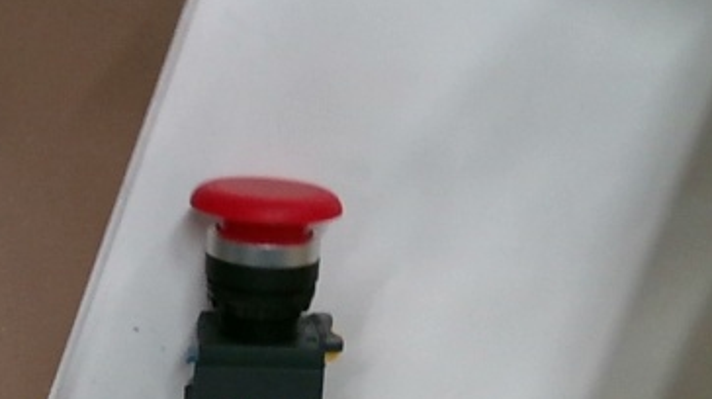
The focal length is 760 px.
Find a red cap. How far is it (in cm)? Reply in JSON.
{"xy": [261, 210], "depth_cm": 18.2}
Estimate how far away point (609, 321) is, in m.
0.23
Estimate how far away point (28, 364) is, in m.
0.37
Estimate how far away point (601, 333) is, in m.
0.23
